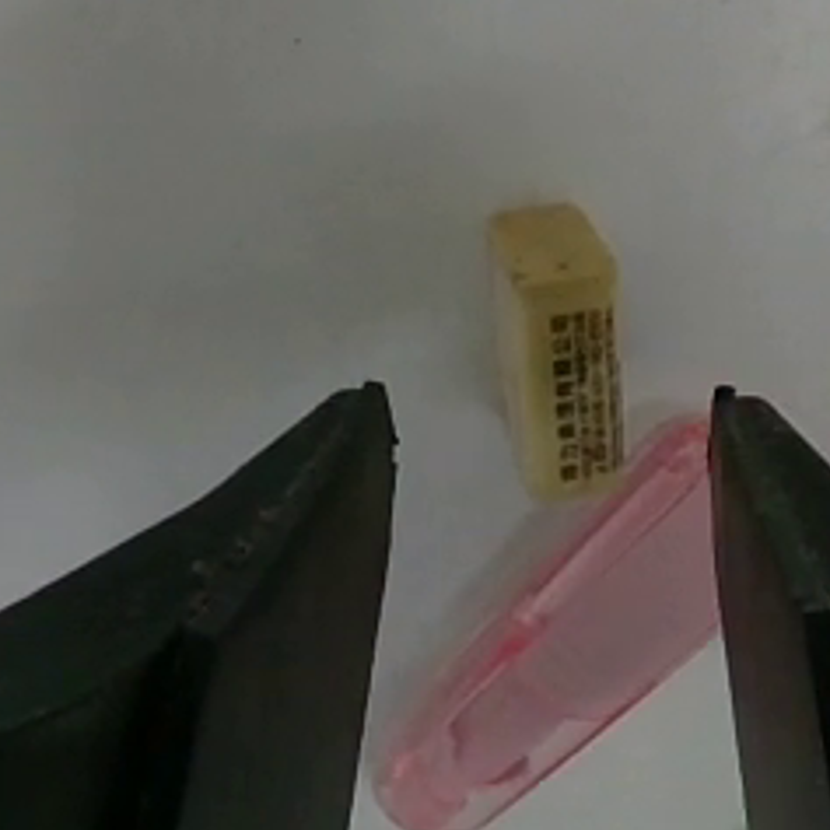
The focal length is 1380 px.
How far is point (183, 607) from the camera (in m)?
0.087
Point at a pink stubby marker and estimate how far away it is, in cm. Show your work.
Pixel: (621, 607)
Edges: (519, 594), (637, 699)
Apparent size = sqrt((637 - 519)^2 + (699 - 594)^2) = 158 px
Actual size ≈ 2.4 cm
Depth = focal length * actual size / apparent size = 1380 * 2.4 / 158 = 21.0 cm
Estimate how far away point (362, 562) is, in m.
0.136
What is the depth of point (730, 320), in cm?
19.3
